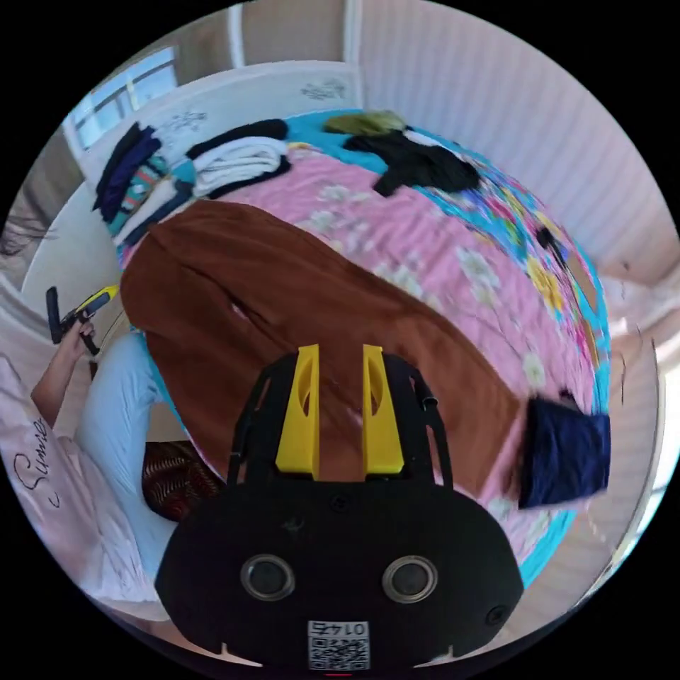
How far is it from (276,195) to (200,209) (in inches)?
11.39

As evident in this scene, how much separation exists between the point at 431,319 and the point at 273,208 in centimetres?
54.1

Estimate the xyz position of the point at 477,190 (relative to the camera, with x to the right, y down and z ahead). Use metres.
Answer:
(0.636, -0.732, 0.619)

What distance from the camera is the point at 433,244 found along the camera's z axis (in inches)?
18.43

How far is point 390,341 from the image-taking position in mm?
384

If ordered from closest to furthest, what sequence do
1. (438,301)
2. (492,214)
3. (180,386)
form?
(180,386) < (438,301) < (492,214)

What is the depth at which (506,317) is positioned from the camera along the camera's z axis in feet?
1.356

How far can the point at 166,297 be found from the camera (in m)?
0.361

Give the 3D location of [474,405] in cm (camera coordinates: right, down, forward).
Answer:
(28.3, 12.3, 35.4)

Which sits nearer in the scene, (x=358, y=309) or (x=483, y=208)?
(x=358, y=309)

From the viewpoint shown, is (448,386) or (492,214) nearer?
(448,386)

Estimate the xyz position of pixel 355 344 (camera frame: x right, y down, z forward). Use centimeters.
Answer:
(2.6, -0.6, 37.7)

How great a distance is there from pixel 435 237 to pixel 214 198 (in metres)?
0.777

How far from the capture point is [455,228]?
1.672 ft

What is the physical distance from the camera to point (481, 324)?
0.409 m

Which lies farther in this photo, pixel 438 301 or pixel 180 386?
pixel 438 301

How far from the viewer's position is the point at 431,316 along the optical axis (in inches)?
16.09

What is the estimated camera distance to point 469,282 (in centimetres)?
43.7

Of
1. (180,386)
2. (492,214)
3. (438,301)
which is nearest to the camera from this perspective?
(180,386)

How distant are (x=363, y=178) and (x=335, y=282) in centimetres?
49.7

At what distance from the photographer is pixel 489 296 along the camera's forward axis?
1.400 feet

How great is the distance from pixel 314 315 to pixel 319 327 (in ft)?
0.092

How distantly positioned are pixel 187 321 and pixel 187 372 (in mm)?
114
